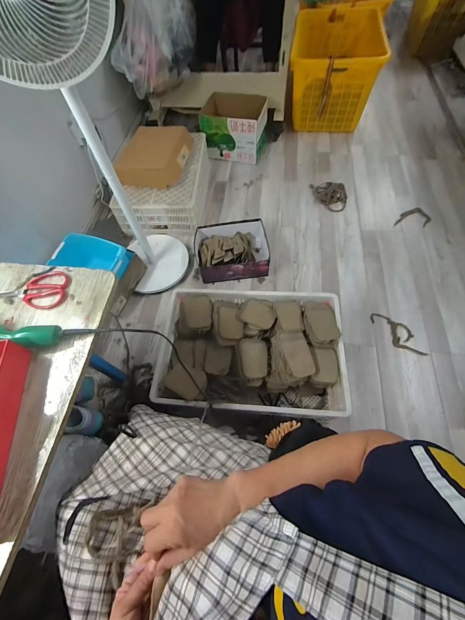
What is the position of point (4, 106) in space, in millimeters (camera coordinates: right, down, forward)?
(-890, -795, 1049)

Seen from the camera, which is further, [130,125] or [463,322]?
[130,125]

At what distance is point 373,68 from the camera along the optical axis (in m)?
1.53

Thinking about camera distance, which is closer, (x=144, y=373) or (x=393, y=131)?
(x=144, y=373)

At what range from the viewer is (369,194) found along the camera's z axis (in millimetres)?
1540

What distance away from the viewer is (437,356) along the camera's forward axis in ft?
3.42

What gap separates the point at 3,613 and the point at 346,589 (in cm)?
101.1

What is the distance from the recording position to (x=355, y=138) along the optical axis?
183.2 centimetres

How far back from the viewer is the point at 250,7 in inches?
68.23

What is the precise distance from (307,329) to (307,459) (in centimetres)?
60.6

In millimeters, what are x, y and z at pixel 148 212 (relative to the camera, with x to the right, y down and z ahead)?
(-417, -481, 1330)

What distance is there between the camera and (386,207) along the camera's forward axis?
57.66 inches

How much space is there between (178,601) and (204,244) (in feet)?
3.97

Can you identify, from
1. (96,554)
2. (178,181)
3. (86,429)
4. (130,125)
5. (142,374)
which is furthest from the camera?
(130,125)

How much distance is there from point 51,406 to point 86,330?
15.7 centimetres

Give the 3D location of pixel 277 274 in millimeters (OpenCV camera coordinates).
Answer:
(216, -171, 1278)

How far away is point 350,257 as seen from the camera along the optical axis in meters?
1.30

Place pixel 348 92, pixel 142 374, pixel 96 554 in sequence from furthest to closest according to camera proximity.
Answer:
pixel 348 92 → pixel 142 374 → pixel 96 554

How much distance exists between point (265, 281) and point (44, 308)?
0.88 m

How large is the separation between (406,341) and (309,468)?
0.94 meters

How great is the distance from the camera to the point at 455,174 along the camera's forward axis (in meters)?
1.58

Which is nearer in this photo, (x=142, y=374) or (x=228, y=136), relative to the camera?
(x=142, y=374)

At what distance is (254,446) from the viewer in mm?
523
